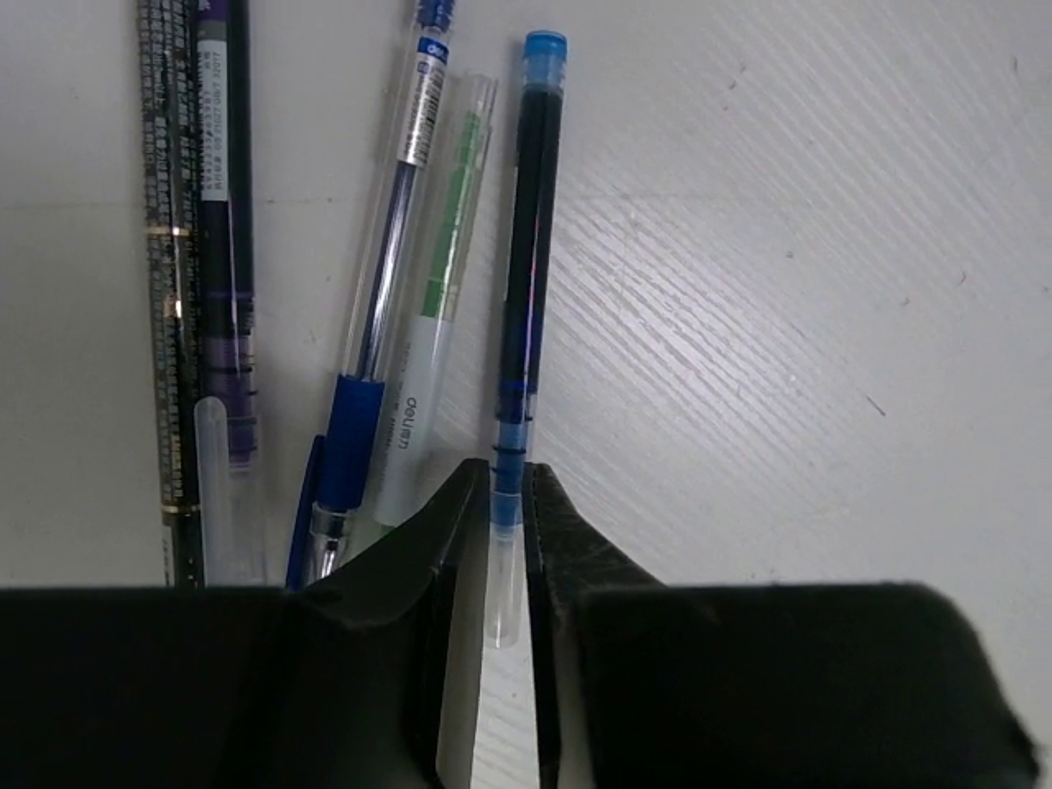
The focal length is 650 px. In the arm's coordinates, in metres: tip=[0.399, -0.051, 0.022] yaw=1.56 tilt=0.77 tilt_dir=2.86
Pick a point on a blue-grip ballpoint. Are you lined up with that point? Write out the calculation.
Blue-grip ballpoint: pixel (380, 296)
Spot straight below the gripper: (497, 464)
Error right in the picture ≈ -0.026 m
Error up in the picture ≈ 0.041 m
Picture right, in the arm's axes = (cos(yaw), sin(yaw)) = (cos(1.56), sin(1.56)) = (0.011, 1.000)
Picture up, in the arm's axes = (-sin(yaw), cos(yaw)) = (-1.000, 0.011)
Move = error right × picture right + error up × picture up = -0.026 × (0.011, 1.000) + 0.041 × (-1.000, 0.011) = (-0.041, -0.026) m
New position = tip + move = (0.399, -0.051) + (-0.041, -0.026) = (0.358, -0.077) m
Length of the move = √((-0.041)² + (-0.026)²) = 0.049 m
Lined up (within 0.02 m)? 0.049 ≥ 0.02, so no
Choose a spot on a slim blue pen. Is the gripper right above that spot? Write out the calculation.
Slim blue pen: pixel (530, 247)
Spot straight below the gripper: (497, 464)
Error right in the picture ≈ 0.006 m
Error up in the picture ≈ 0.052 m
Picture right, in the arm's axes = (cos(yaw), sin(yaw)) = (cos(1.56), sin(1.56)) = (0.011, 1.000)
Picture up, in the arm's axes = (-sin(yaw), cos(yaw)) = (-1.000, 0.011)
Move = error right × picture right + error up × picture up = 0.006 × (0.011, 1.000) + 0.052 × (-1.000, 0.011) = (-0.052, 0.007) m
New position = tip + move = (0.399, -0.051) + (-0.052, 0.007) = (0.347, -0.044) m
Length of the move = √((-0.052)² + 0.007²) = 0.052 m
Lined up (within 0.02 m)? 0.052 ≥ 0.02, so no
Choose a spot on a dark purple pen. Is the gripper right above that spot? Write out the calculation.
Dark purple pen: pixel (222, 247)
Spot straight below the gripper: (497, 464)
Error right in the picture ≈ -0.058 m
Error up in the picture ≈ 0.051 m
Picture right, in the arm's axes = (cos(yaw), sin(yaw)) = (cos(1.56), sin(1.56)) = (0.011, 1.000)
Picture up, in the arm's axes = (-sin(yaw), cos(yaw)) = (-1.000, 0.011)
Move = error right × picture right + error up × picture up = -0.058 × (0.011, 1.000) + 0.051 × (-1.000, 0.011) = (-0.052, -0.057) m
New position = tip + move = (0.399, -0.051) + (-0.052, -0.057) = (0.347, -0.108) m
Length of the move = √((-0.052)² + (-0.057)²) = 0.077 m
Lined up (within 0.02 m)? 0.077 ≥ 0.02, so no
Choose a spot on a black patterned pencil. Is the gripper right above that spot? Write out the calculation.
Black patterned pencil: pixel (158, 247)
Spot straight below the gripper: (497, 464)
Error right in the picture ≈ -0.070 m
Error up in the picture ≈ 0.051 m
Picture right, in the arm's axes = (cos(yaw), sin(yaw)) = (cos(1.56), sin(1.56)) = (0.011, 1.000)
Picture up, in the arm's axes = (-sin(yaw), cos(yaw)) = (-1.000, 0.011)
Move = error right × picture right + error up × picture up = -0.070 × (0.011, 1.000) + 0.051 × (-1.000, 0.011) = (-0.052, -0.069) m
New position = tip + move = (0.399, -0.051) + (-0.052, -0.069) = (0.347, -0.120) m
Length of the move = √((-0.052)² + (-0.069)²) = 0.086 m
Lined up (within 0.02 m)? 0.086 ≥ 0.02, so no
